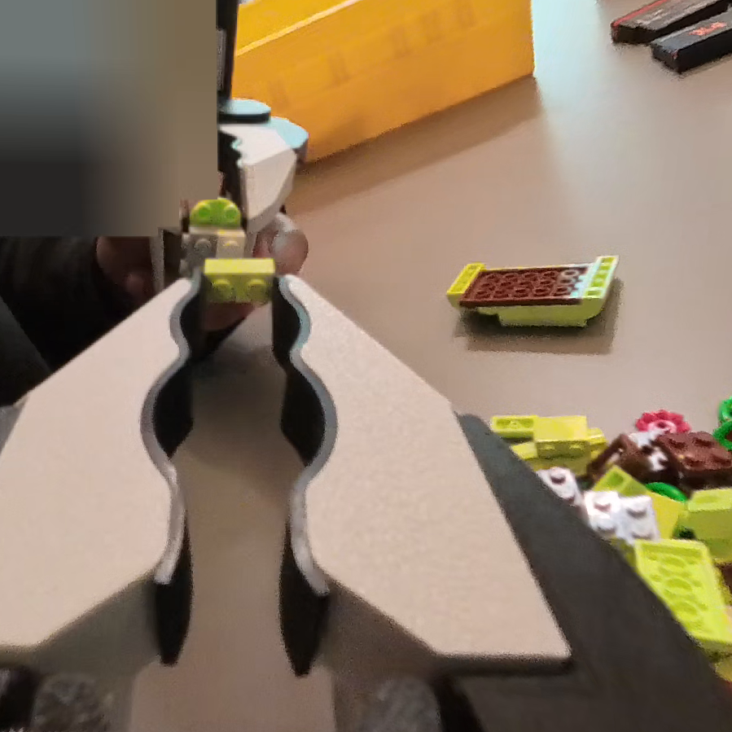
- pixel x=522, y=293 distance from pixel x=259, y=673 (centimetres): 18.2
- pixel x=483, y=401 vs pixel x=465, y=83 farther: pixel x=465, y=83
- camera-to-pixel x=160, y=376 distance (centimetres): 9.6
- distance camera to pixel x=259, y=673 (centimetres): 20.9
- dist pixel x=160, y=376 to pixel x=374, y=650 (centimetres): 4.9
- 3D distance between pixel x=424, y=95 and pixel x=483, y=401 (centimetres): 31.6
